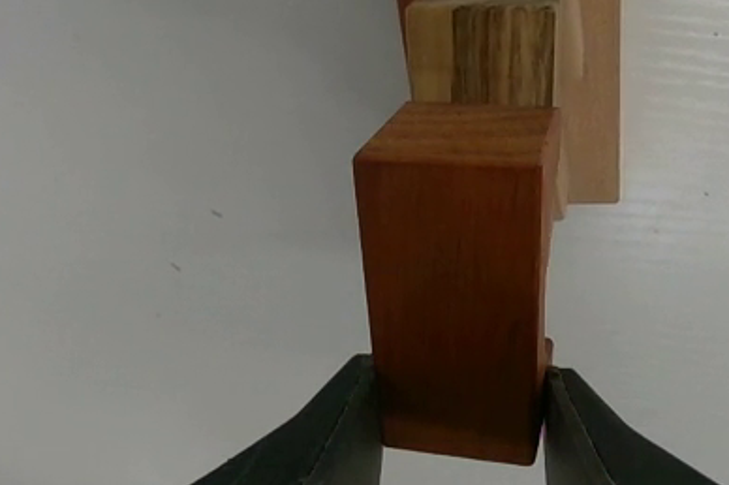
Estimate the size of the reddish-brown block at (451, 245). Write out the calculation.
True span ≈ 6.3 cm
Edge pixels: (440, 451), (459, 106)
Span in pixels = √((459 - 440)² + (451 - 106)²) = 346 px
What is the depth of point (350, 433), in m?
0.105
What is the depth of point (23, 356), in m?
0.320
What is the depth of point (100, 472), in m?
0.355
